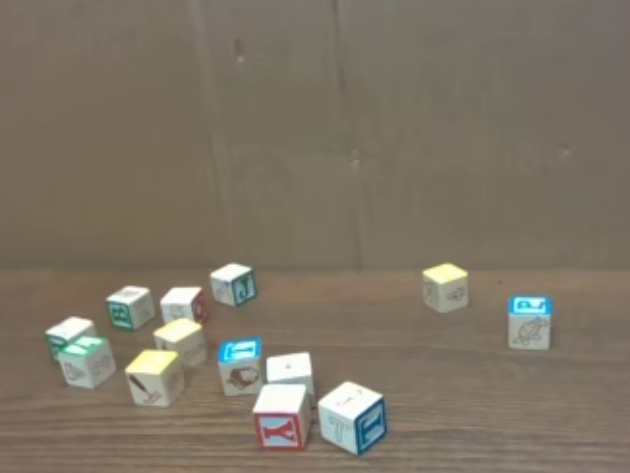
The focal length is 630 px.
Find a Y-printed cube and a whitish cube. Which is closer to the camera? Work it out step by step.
Y-printed cube: at (352, 406), depth ≈ 38.5 cm
Whitish cube: at (242, 373), depth ≈ 45.7 cm
Comparison: 38.5 < 45.7
Closer: Y-printed cube
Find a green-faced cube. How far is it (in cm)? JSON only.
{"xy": [130, 304], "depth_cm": 57.5}
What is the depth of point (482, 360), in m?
0.469
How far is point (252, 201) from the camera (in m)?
0.664
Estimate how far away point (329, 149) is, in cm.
61.2
